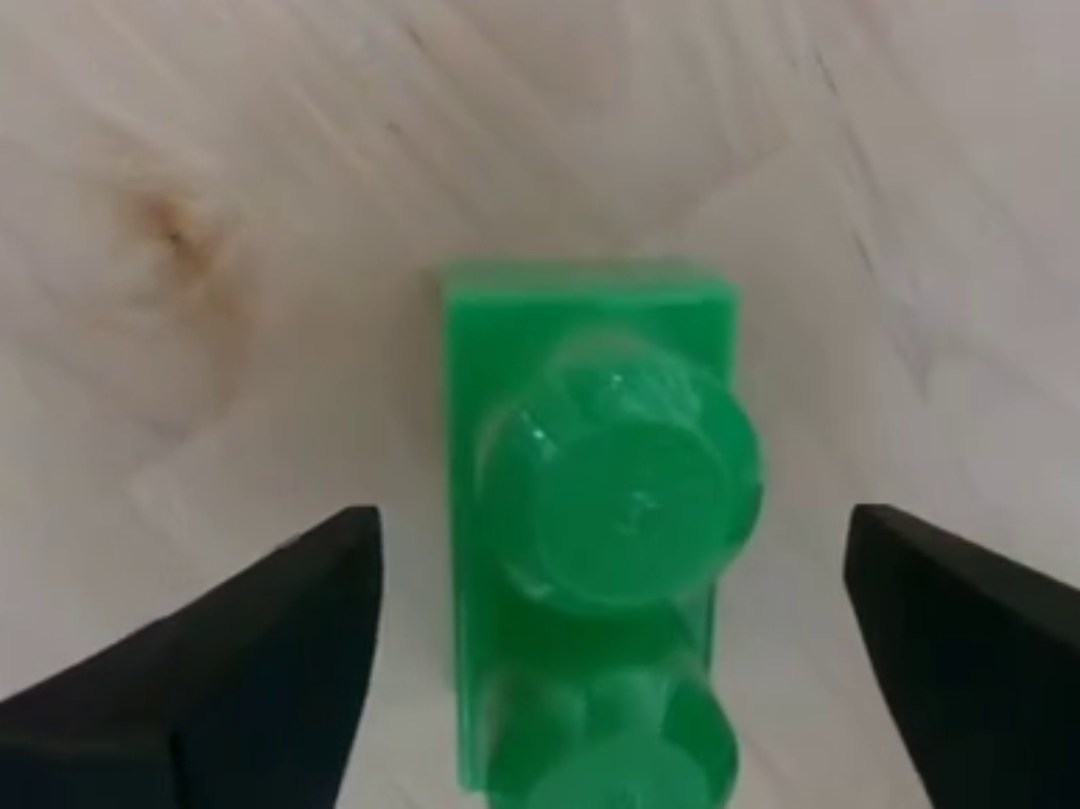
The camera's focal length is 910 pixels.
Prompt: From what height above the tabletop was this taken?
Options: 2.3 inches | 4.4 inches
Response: 4.4 inches

